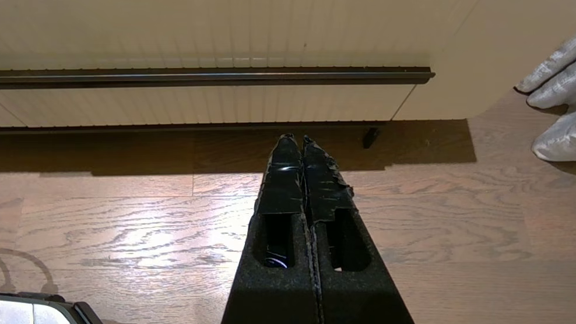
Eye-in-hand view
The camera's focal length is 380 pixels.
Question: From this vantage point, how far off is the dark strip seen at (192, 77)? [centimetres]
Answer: 46.4 centimetres

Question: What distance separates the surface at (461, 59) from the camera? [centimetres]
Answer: 48.4 centimetres

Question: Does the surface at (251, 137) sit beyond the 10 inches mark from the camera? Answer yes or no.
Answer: yes

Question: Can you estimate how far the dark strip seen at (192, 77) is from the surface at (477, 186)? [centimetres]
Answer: 57.8 centimetres

